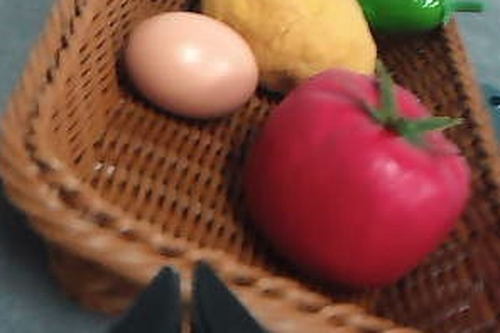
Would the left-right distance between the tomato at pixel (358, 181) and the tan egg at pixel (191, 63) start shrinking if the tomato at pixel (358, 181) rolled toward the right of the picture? No
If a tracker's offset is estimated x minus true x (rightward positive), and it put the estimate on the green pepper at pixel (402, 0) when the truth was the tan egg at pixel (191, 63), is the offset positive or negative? Positive
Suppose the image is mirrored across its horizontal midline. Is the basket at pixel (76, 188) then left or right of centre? Left
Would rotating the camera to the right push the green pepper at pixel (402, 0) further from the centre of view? No
